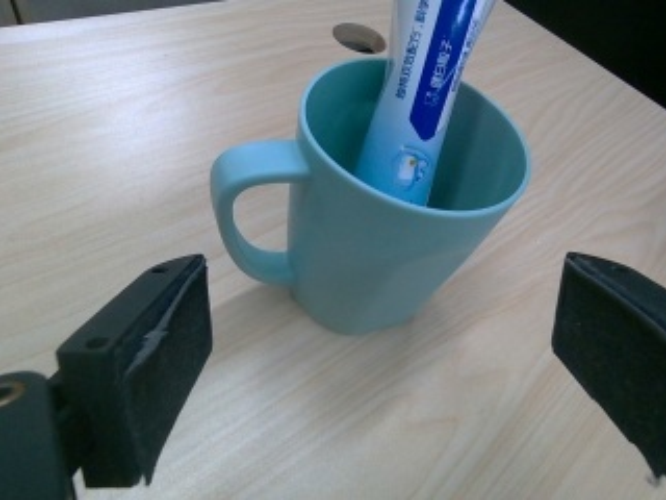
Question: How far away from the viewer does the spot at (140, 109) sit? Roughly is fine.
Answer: approx. 28 centimeters

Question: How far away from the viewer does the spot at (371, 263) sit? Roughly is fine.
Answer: approx. 16 centimeters

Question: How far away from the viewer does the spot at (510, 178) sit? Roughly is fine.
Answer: approx. 17 centimeters

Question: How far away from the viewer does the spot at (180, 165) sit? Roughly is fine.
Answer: approx. 26 centimeters

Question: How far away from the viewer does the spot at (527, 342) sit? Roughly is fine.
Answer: approx. 24 centimeters

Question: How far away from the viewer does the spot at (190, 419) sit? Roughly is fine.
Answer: approx. 18 centimeters

